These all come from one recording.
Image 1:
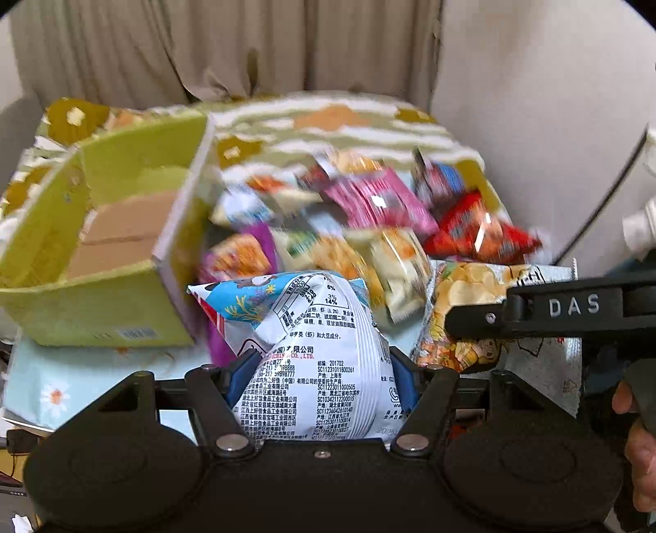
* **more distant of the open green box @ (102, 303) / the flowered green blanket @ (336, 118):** The flowered green blanket
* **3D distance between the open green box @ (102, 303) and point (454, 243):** 37 cm
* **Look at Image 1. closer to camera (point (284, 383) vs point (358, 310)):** Point (284, 383)
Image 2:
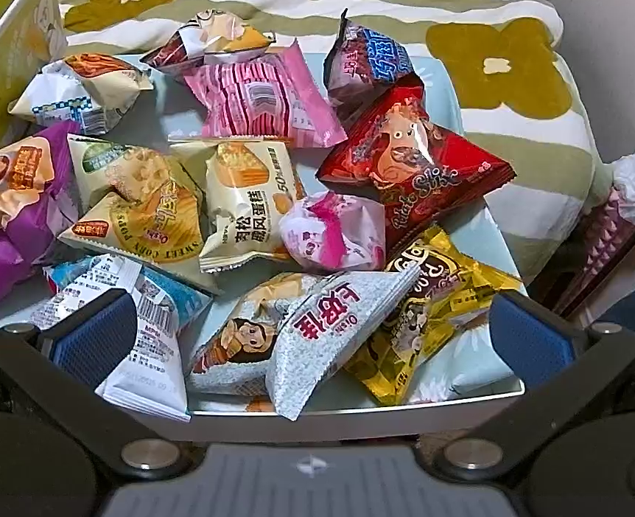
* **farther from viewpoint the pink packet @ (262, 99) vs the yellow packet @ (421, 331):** The pink packet
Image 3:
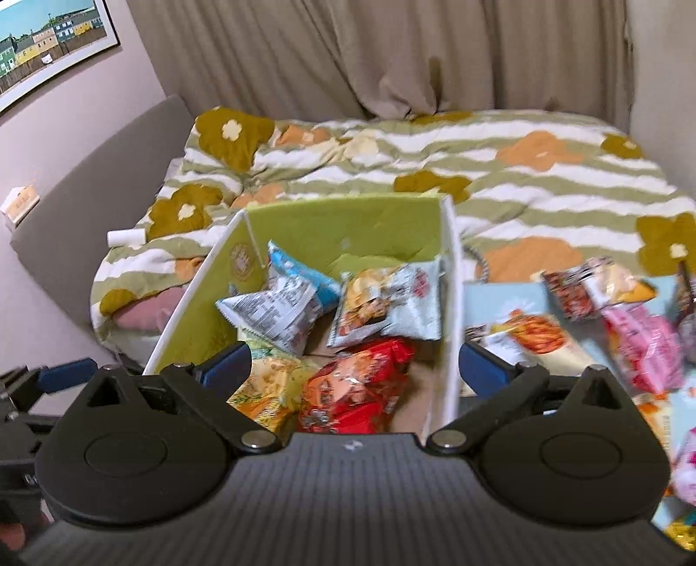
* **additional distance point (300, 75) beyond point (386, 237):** 85 cm
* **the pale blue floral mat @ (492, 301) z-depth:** 36 cm
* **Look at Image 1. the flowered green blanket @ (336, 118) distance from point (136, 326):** 101 cm
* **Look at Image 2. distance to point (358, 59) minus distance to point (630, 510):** 37 cm
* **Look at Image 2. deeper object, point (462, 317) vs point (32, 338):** Point (462, 317)
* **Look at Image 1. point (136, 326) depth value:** 24 cm
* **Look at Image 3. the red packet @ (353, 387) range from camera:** 23 cm
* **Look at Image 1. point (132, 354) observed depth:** 28 cm
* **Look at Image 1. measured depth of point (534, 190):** 82 cm
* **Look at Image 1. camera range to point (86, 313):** 21 cm
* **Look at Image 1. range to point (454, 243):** 34 cm
